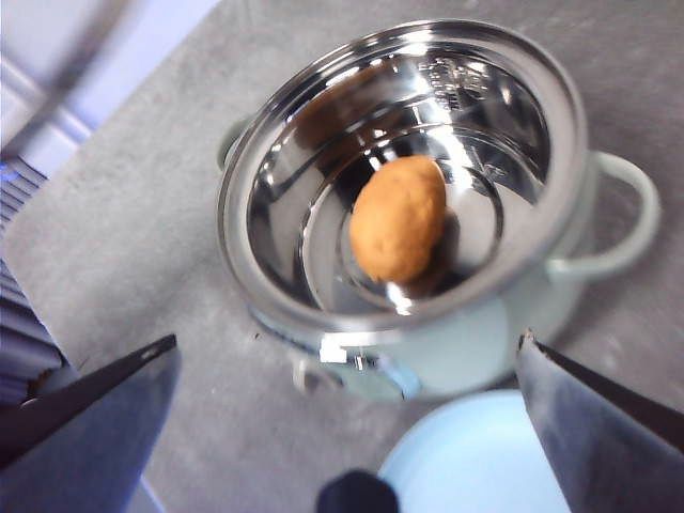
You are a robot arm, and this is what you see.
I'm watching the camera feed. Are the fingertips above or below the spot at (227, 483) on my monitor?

The fingertips appear above the spot at (227, 483) in the picture.

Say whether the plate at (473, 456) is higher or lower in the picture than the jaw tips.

In the picture, the plate at (473, 456) appears lower than the jaw tips.

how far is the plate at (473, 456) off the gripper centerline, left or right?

It's 0.082 m right.

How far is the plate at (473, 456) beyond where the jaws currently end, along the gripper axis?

0.134 m in the pointing direction.

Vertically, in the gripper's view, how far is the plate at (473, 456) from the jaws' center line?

Offset is 0.168 m down.

